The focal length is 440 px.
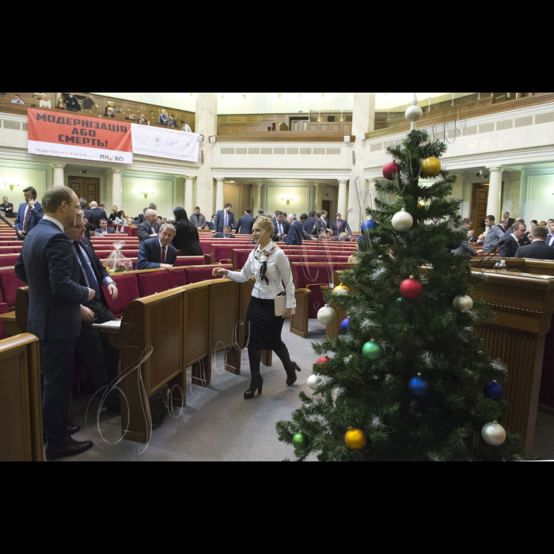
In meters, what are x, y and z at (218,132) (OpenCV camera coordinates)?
(-2.60, -6.46, 19.50)

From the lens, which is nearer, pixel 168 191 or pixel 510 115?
pixel 510 115

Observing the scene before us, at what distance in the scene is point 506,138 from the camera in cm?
1202

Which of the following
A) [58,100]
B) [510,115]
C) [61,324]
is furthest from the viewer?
[58,100]

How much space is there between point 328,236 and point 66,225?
841cm

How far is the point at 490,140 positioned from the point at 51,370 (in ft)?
43.2

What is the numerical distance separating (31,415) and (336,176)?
654 inches

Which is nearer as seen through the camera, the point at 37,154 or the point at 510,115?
the point at 510,115

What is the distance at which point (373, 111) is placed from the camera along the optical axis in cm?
1692

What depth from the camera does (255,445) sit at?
2.64m

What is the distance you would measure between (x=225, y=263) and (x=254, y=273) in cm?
310

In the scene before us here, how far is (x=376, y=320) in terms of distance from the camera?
1846 millimetres

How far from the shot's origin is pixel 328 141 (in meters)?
17.3

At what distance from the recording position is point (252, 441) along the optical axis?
8.87ft

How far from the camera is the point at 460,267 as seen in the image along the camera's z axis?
1.79 meters

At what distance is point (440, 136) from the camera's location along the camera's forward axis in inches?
514

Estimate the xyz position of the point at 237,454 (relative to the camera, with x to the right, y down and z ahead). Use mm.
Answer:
(-233, 1034, 2539)

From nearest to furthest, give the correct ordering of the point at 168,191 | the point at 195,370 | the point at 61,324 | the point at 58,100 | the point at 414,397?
the point at 414,397
the point at 61,324
the point at 195,370
the point at 58,100
the point at 168,191

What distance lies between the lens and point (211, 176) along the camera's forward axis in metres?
18.1

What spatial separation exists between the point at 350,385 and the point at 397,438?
0.29m

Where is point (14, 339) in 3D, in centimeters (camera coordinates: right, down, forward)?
(-104, 25, 173)

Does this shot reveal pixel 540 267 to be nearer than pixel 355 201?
Yes

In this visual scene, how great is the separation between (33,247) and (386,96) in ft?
74.4
